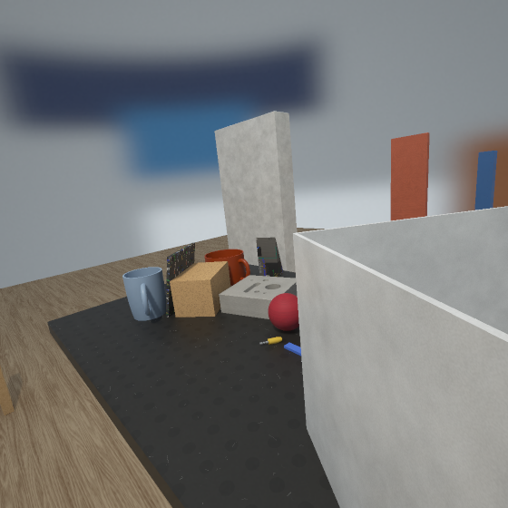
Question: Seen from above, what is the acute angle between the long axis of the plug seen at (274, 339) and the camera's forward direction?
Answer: 78°

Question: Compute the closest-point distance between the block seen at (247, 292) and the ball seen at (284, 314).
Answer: 0.7 cm

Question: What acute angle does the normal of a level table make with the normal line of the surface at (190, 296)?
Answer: 90°

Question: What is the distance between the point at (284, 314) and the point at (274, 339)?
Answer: 4.2 cm

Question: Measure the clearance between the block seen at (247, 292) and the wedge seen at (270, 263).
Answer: 10.0 cm

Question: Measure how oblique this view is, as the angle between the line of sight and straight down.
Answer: 77°

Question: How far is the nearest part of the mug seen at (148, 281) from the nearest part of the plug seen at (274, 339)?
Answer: 23.0 cm

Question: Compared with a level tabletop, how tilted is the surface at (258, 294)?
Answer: 3°

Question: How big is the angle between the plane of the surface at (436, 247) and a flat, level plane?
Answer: 90°

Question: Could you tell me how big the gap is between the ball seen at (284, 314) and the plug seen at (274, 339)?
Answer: 1.7 cm

